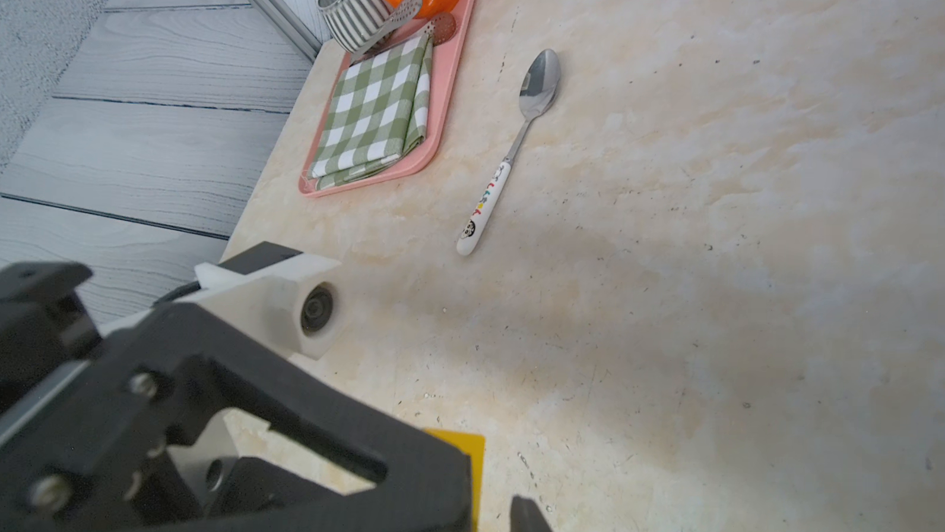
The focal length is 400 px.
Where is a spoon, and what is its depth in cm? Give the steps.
Location: (540, 84)
Opposite edges: (474, 248), (553, 51)
Span in pixels = √((553 - 474)² + (248 - 51)²) = 212 px
Physical span ≈ 17.1 cm
Distance from the camera = focal length · physical span / span in pixels = 400 · 17.1 / 212 = 32.3 cm
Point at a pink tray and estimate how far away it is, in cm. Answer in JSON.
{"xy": [445, 56], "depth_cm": 44.1}
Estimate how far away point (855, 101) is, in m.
0.222
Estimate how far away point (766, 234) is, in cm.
22.1
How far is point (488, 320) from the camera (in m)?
0.295
